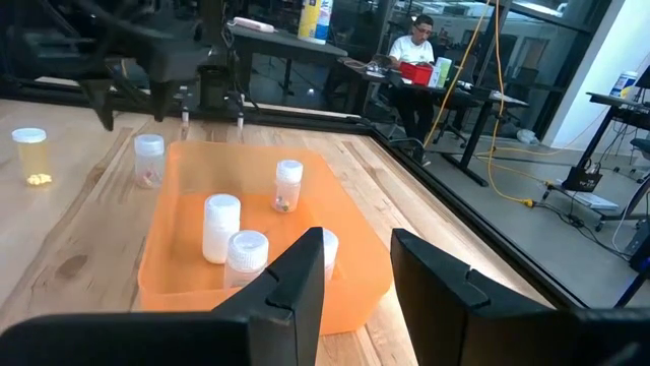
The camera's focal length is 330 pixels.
### Measure the gap from the fingertips to the pill bottle at (221, 209). Give it in cm.
21.4 cm

### Tell me the horizontal and vertical moves to align the end effector with the cap at (247, 259). Give it in cm.
Left by 7.4 cm and down by 8.6 cm

### Are the gripper fingertips closer than 40 cm to the translucent bottle at (289, 167)? Yes or no?
Yes

### Tell me the along-axis distance from the gripper's tips to the cap at (247, 259). Give it in cm.
11.7 cm

